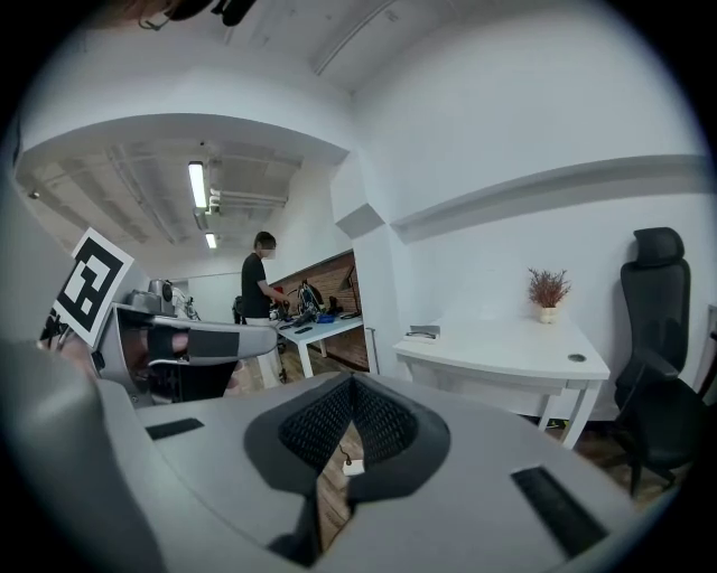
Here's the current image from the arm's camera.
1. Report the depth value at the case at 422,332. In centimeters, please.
78.0 cm.
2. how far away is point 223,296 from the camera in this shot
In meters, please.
4.466 m.
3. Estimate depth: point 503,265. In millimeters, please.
790 mm.
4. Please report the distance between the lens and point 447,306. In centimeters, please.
108.8 cm.
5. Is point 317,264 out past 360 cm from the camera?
No.
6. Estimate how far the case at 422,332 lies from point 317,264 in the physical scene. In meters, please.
1.779 m.
